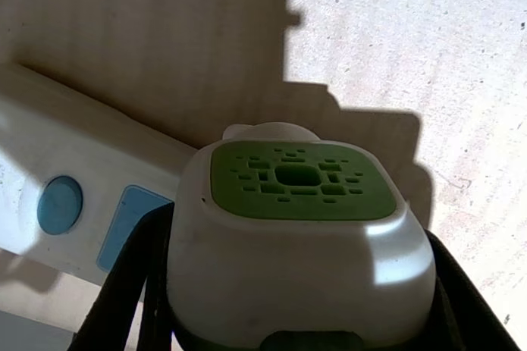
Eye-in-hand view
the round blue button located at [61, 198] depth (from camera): 6 in.
